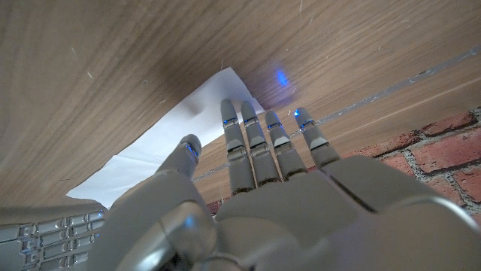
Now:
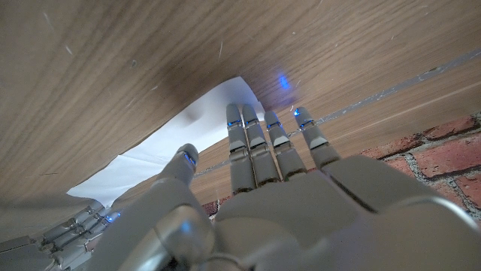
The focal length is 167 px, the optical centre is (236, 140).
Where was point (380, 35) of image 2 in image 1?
[368, 46]
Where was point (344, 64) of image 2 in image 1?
[336, 72]
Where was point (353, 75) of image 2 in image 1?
[345, 81]
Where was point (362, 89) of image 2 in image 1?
[355, 92]
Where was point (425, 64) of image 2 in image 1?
[415, 68]
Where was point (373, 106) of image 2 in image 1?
[368, 107]
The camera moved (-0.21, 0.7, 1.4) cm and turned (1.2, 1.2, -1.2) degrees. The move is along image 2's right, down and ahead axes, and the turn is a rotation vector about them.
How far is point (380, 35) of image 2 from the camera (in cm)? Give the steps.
Same point in image 1: (368, 46)
Lens distortion: small, but non-square pixels can throw off triangulation
Depth by eye ~ 11.8 cm
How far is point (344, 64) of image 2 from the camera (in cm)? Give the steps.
Same point in image 1: (336, 72)
Lens distortion: small, but non-square pixels can throw off triangulation
Depth by eye ~ 13.5 cm
